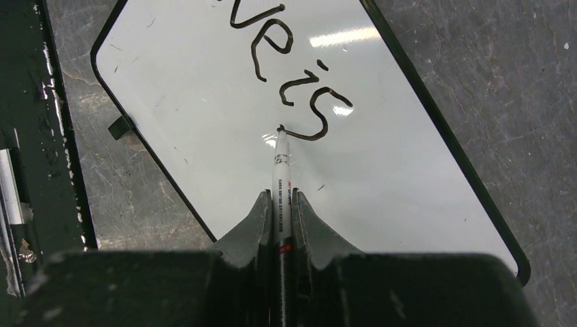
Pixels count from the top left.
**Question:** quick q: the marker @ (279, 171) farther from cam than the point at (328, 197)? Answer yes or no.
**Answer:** No.

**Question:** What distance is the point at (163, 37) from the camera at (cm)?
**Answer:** About 20.7 cm.

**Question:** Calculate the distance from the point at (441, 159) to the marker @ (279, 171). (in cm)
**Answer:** About 8.7 cm.

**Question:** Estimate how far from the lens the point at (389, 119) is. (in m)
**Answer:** About 0.161 m.

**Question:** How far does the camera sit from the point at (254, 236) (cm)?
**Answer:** About 8.6 cm.

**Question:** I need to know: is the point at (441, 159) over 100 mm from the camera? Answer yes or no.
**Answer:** Yes.

